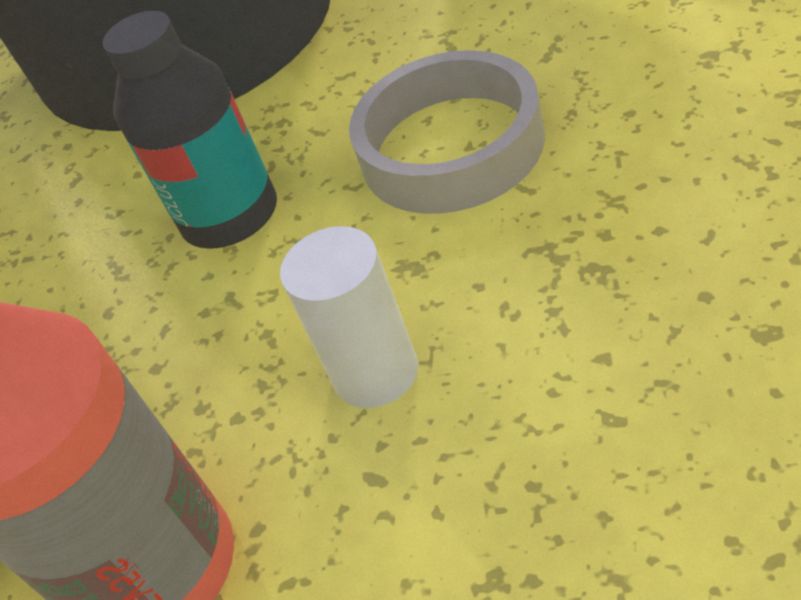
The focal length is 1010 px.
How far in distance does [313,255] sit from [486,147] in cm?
12.0

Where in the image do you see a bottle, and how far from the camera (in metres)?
(188,133), 0.436 metres

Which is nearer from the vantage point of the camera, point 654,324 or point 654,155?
point 654,324

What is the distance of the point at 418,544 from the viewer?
1.165ft

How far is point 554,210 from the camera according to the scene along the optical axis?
44.7 centimetres

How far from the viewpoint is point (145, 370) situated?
17.45 inches

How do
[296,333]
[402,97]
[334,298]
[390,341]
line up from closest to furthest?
1. [334,298]
2. [390,341]
3. [296,333]
4. [402,97]

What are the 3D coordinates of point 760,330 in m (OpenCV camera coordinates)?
(0.136, 0.011, 0.379)

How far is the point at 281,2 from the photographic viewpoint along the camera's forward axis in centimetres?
55.6

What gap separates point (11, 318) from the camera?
28.3 centimetres

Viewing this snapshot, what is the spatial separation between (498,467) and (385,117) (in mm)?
210

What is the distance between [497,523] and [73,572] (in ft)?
0.465

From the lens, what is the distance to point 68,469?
28.6cm

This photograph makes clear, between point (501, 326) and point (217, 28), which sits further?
point (217, 28)

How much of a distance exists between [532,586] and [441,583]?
0.102 ft

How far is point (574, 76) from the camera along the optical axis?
50.6 cm

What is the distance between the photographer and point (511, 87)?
48.8 cm

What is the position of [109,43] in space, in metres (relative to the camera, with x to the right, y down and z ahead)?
(-0.123, -0.108, 0.424)
